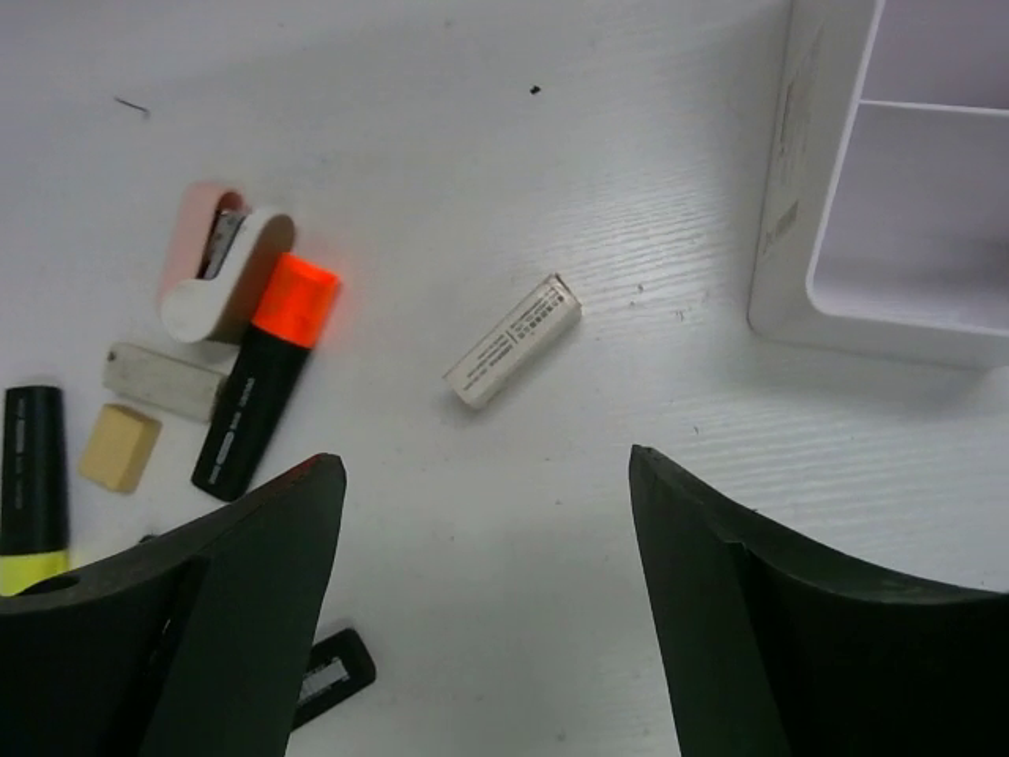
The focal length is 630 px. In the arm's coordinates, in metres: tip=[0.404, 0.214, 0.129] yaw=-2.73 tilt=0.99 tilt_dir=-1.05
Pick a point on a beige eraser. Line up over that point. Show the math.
Beige eraser: pixel (123, 434)
Going straight down, the gripper lands at: (538, 457)
Gap right in the picture ≈ -0.175 m
Gap up in the picture ≈ 0.012 m
Picture right, in the arm's axes = (cos(yaw), sin(yaw)) = (cos(-2.73), sin(-2.73)) = (-0.916, -0.400)
Picture up, in the arm's axes = (-sin(yaw), cos(yaw)) = (0.400, -0.916)
Move = gap right × picture right + gap up × picture up = -0.175 × (-0.916, -0.400) + 0.012 × (0.400, -0.916) = (0.165, 0.059) m
New position = tip + move = (0.404, 0.214) + (0.165, 0.059) = (0.569, 0.273) m
Distance to move = √(0.165² + 0.059²) = 0.175 m
Lined up already (within 0.02 m)? 0.175 ≥ 0.02, so no
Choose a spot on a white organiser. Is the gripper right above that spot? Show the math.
White organiser: pixel (885, 251)
Going straight down, the gripper lands at: (538, 457)
Gap right in the picture ≈ 0.130 m
Gap up in the picture ≈ 0.073 m
Picture right, in the arm's axes = (cos(yaw), sin(yaw)) = (cos(-2.73), sin(-2.73)) = (-0.916, -0.400)
Picture up, in the arm's axes = (-sin(yaw), cos(yaw)) = (0.400, -0.916)
Move = gap right × picture right + gap up × picture up = 0.130 × (-0.916, -0.400) + 0.073 × (0.400, -0.916) = (-0.090, -0.119) m
New position = tip + move = (0.404, 0.214) + (-0.090, -0.119) = (0.314, 0.095) m
Distance to move = √((-0.090)² + (-0.119)²) = 0.149 m
Lined up (within 0.02 m)? 0.149 ≥ 0.02, so no
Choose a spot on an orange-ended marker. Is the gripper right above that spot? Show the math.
Orange-ended marker: pixel (281, 335)
Going straight down, the gripper lands at: (538, 457)
Gap right in the picture ≈ -0.099 m
Gap up in the picture ≈ 0.050 m
Picture right, in the arm's axes = (cos(yaw), sin(yaw)) = (cos(-2.73), sin(-2.73)) = (-0.916, -0.400)
Picture up, in the arm's axes = (-sin(yaw), cos(yaw)) = (0.400, -0.916)
Move = gap right × picture right + gap up × picture up = -0.099 × (-0.916, -0.400) + 0.050 × (0.400, -0.916) = (0.111, -0.006) m
New position = tip + move = (0.404, 0.214) + (0.111, -0.006) = (0.515, 0.208) m
Distance to move = √(0.111² + (-0.006)²) = 0.111 m
Lined up (within 0.02 m)? 0.111 ≥ 0.02, so no
